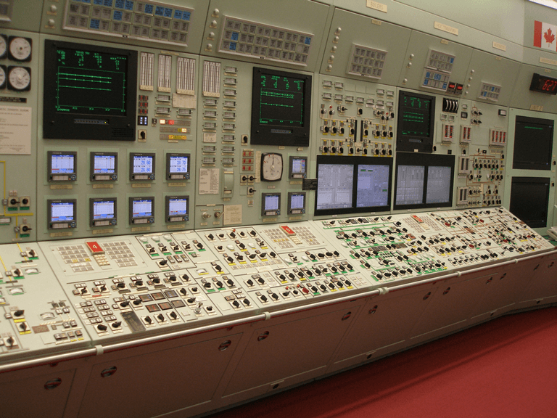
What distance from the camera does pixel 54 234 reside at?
2.79 m

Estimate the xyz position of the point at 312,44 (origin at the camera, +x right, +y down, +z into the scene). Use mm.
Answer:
(272, -1297, 3680)

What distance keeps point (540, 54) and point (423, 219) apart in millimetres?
2757

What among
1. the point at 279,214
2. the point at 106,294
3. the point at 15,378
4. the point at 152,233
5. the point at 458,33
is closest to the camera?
the point at 15,378

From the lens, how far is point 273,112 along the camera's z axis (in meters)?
3.66

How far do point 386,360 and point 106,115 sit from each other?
121 inches

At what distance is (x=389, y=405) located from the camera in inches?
135

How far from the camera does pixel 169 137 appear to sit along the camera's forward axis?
3162 mm

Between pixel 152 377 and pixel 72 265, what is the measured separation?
0.77 meters

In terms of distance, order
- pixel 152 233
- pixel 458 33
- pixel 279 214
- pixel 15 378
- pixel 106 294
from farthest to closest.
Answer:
1. pixel 458 33
2. pixel 279 214
3. pixel 152 233
4. pixel 106 294
5. pixel 15 378

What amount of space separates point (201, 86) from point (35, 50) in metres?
1.04

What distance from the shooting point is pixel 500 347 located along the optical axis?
4621 mm

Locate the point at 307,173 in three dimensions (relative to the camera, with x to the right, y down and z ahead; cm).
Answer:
(24, -30, 395)

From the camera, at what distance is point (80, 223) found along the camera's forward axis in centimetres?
288

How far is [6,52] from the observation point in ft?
8.29

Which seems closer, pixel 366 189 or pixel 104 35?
pixel 104 35

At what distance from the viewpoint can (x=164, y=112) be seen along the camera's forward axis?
3.11m

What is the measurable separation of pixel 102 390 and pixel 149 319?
0.41 metres

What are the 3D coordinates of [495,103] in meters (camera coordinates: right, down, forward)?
(2.58, -1.25, 5.54)

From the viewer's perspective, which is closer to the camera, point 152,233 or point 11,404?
point 11,404

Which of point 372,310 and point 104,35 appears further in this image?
point 372,310

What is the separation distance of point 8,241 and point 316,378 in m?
2.38

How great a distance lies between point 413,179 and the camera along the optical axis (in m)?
4.82
